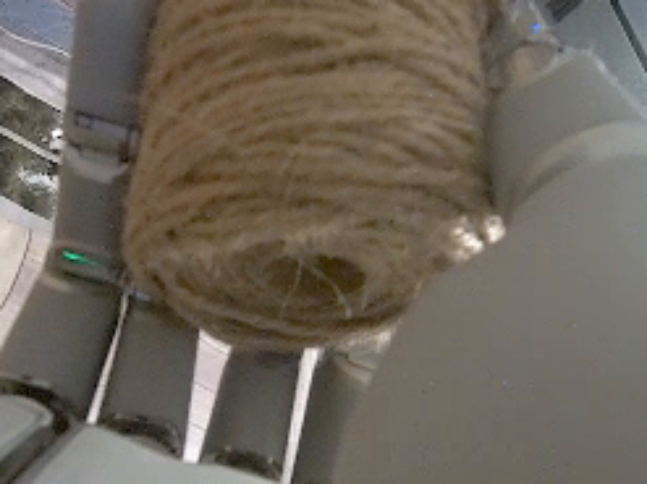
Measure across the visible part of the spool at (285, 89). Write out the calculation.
Actual size ≈ 5.8 cm
Opposite edges: (143, 83), (491, 98)
Apparent size = sqrt((491 - 143)^2 + (98 - 83)^2) = 348 px
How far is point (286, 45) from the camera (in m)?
0.09
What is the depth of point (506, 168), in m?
0.09
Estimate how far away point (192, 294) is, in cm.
10.3
